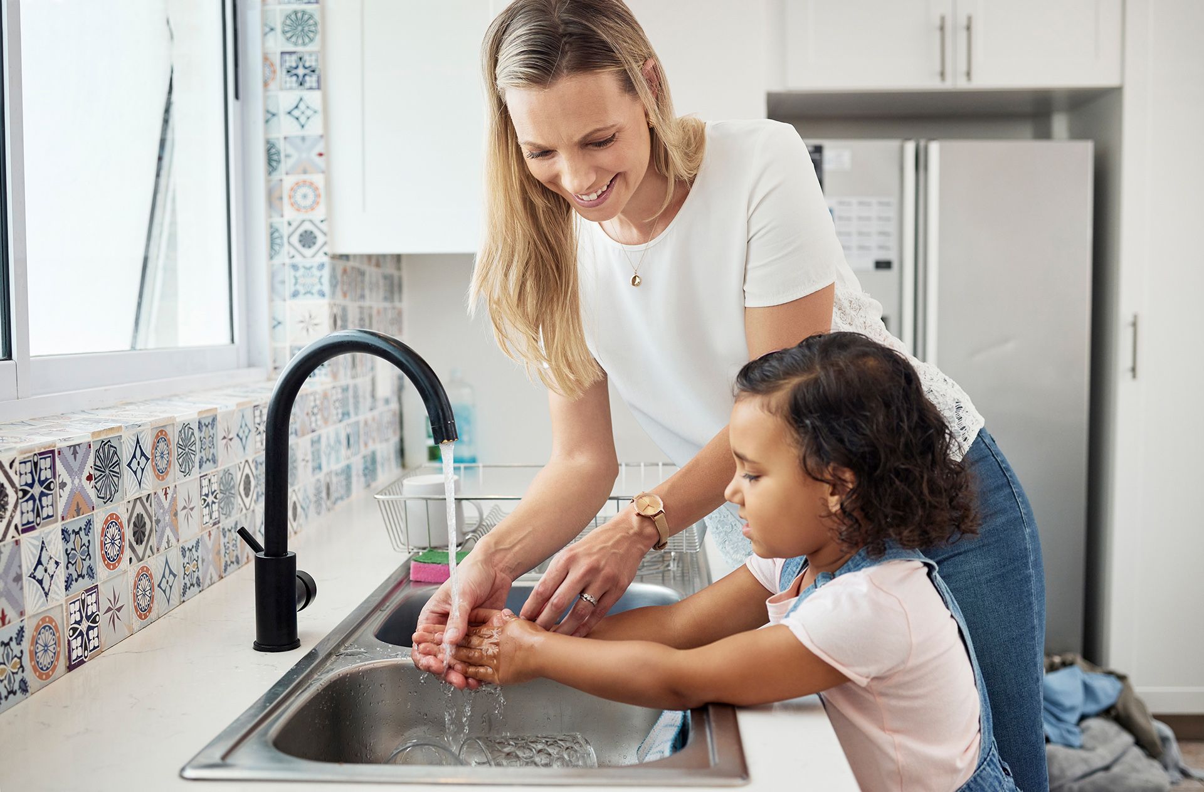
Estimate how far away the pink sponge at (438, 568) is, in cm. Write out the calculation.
Edges: (410, 579), (468, 552)
Real span ≈ 9.0 cm
Span in pixels = √((468 - 410)² + (579 - 552)²) = 64 px
Focal length ≈ 950 px
Depth = focal length × real span / span in pixels = 950 × 9.0 / 64 = 133.6 cm
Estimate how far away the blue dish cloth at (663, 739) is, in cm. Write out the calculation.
Edges: (685, 710), (650, 761)
Real span ≈ 6.2 cm
Span in pixels = √((685 - 650)² + (761 - 710)²) = 62 px
Depth = focal length × real span / span in pixels = 950 × 6.2 / 62 = 95.0 cm
